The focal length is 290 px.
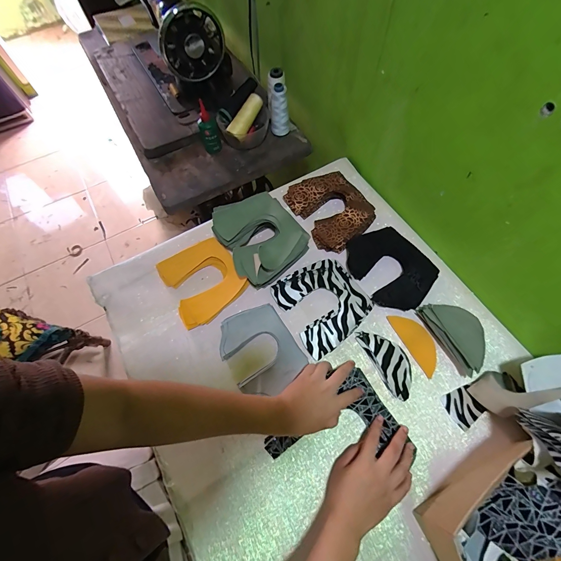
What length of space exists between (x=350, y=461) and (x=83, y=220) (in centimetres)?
169.7

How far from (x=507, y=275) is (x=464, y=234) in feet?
0.30

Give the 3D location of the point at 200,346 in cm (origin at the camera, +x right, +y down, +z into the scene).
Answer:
(-14.0, 11.5, 51.4)

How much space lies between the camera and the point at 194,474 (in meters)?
0.44

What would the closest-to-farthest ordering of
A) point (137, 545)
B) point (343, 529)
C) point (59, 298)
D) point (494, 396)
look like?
point (137, 545), point (343, 529), point (494, 396), point (59, 298)

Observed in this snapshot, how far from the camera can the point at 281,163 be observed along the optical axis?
2.349 ft

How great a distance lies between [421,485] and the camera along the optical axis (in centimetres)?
41.9

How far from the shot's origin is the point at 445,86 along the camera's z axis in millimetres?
411

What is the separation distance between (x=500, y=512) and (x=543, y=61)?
50.5cm

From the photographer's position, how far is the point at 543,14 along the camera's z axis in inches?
11.54

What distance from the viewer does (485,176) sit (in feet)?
1.39

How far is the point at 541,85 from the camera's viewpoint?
0.32 meters

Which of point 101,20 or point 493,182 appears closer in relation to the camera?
point 493,182

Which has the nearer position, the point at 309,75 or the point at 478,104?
the point at 478,104

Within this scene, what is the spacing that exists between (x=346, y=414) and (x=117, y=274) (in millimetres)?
491

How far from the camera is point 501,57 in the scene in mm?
341

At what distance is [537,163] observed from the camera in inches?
13.93

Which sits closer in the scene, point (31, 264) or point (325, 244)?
point (325, 244)

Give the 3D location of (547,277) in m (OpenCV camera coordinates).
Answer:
(0.374, -0.004, 0.413)

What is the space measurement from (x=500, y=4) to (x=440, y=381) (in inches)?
19.27

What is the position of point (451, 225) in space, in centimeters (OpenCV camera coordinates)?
(30.3, -9.7, 52.1)

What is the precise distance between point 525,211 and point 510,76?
6.50 inches

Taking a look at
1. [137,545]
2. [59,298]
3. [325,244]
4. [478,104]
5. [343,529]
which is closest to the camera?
[137,545]
